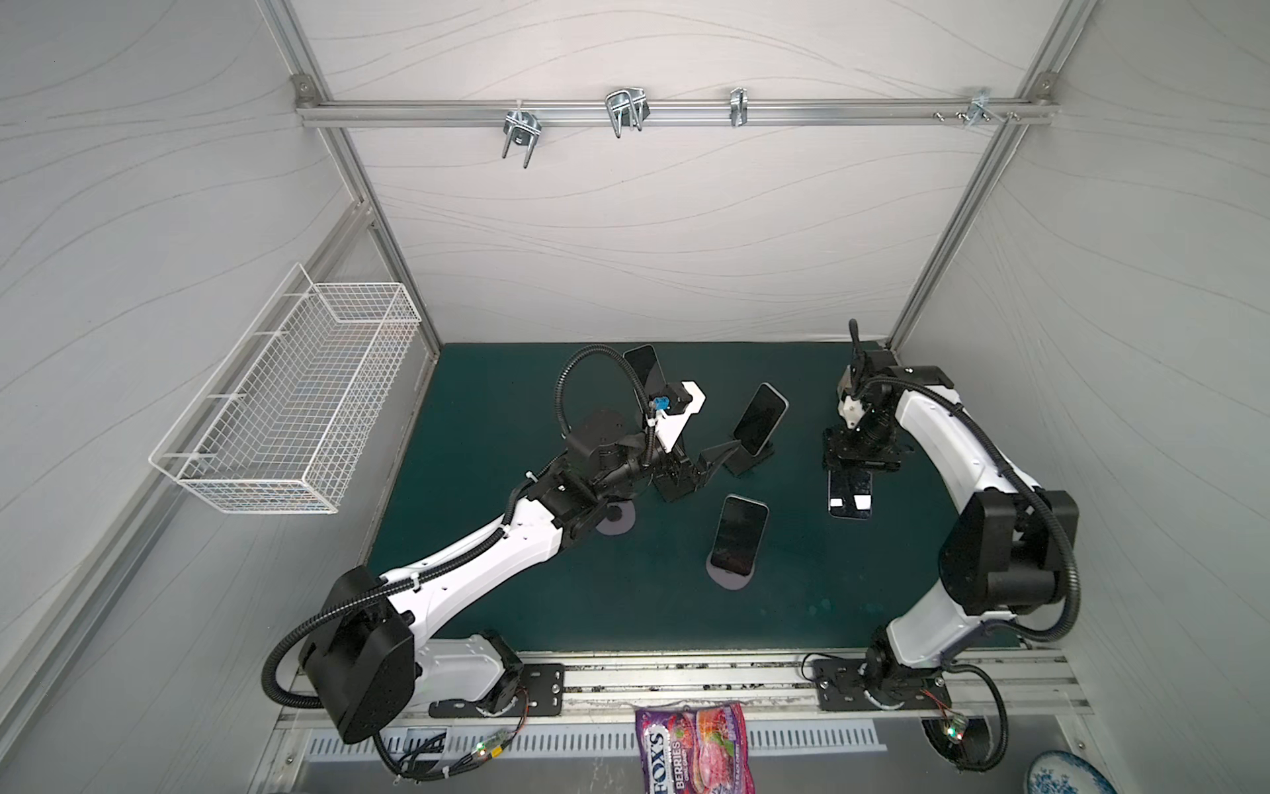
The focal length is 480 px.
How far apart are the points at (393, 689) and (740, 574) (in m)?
0.553
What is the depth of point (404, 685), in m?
0.430
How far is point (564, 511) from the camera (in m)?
0.559
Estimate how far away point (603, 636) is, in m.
0.813
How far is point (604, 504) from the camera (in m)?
0.586
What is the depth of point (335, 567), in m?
0.860
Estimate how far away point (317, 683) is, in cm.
42.7
